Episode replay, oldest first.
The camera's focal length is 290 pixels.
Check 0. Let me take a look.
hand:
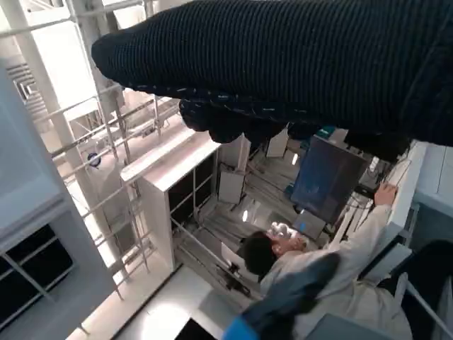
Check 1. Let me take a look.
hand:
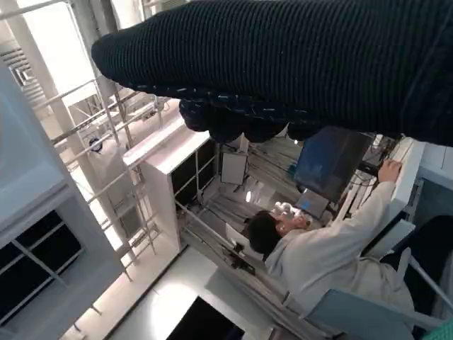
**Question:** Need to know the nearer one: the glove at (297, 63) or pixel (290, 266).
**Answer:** The glove at (297, 63) is the nearer one.

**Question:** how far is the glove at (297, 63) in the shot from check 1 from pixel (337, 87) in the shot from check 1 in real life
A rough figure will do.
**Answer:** Looks like 0.01m.

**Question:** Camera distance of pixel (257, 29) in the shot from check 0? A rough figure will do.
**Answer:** Somewhere near 0.07m.

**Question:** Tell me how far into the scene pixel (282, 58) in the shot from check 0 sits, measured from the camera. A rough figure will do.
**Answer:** About 0.07m.

